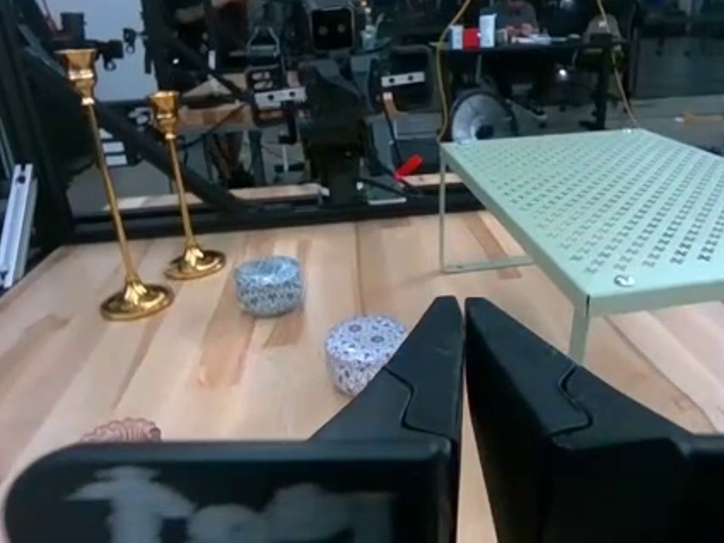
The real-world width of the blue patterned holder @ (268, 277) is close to 5.7 cm.
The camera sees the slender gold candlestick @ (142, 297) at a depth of 54.4 cm.
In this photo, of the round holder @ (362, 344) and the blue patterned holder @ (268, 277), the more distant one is the blue patterned holder.
